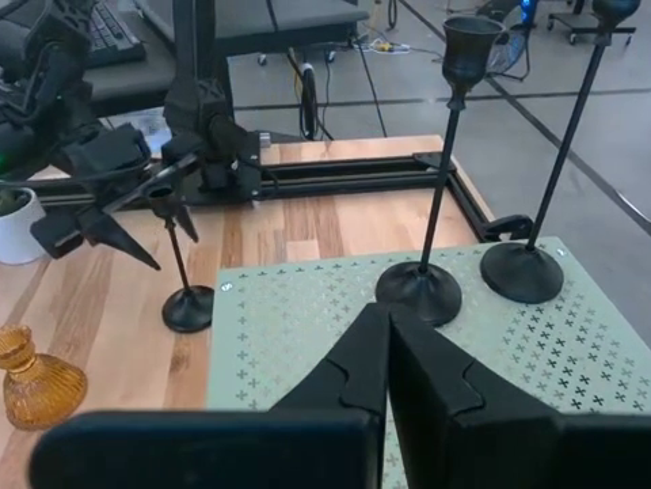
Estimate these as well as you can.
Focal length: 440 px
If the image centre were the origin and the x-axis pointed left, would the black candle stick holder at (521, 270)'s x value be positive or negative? Negative.
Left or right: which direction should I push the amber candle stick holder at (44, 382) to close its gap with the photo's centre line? Right.
